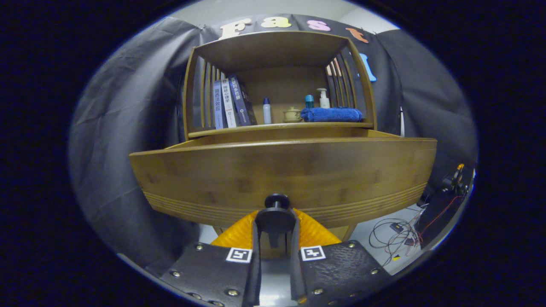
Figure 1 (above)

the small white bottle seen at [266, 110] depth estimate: 56.3 cm
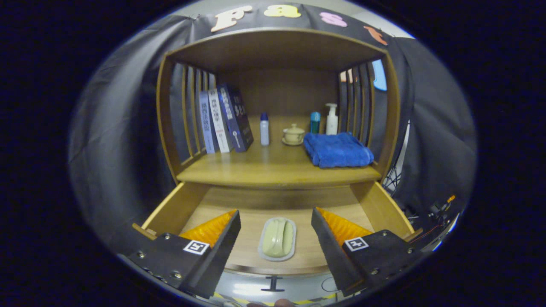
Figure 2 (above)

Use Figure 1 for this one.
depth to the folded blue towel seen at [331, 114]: 36.6 cm
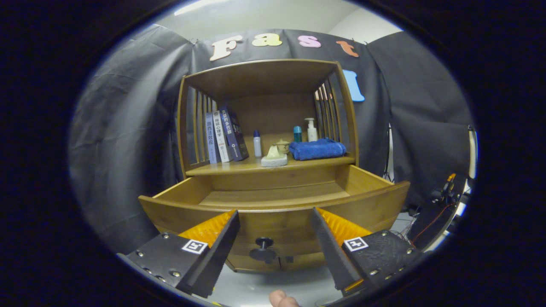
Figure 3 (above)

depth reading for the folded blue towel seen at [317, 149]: 42.9 cm
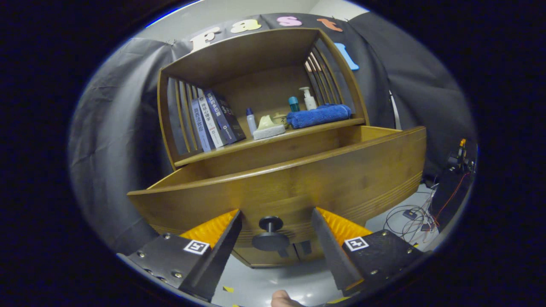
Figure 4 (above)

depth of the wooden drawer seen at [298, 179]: 14.1 cm
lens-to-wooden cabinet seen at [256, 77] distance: 57.8 cm
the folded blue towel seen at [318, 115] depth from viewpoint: 34.1 cm
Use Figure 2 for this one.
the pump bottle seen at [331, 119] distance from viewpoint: 48.5 cm
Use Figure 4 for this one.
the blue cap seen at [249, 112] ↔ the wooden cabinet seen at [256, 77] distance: 24.6 cm
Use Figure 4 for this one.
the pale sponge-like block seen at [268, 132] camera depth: 30.1 cm
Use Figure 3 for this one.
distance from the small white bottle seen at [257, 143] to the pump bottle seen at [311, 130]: 26.5 cm
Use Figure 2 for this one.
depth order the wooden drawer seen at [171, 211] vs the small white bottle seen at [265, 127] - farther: the small white bottle
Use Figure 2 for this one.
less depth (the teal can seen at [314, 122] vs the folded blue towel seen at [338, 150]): the folded blue towel
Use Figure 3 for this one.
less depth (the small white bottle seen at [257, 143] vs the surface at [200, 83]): the surface at [200, 83]
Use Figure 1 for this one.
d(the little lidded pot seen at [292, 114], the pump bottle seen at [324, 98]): 18.0 cm
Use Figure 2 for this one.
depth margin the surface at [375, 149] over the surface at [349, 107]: 25.2 cm
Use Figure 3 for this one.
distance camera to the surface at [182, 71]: 62.7 cm
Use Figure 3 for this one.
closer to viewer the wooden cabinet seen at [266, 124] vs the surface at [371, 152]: the wooden cabinet seen at [266, 124]
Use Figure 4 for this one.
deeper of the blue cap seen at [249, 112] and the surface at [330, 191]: the blue cap seen at [249, 112]
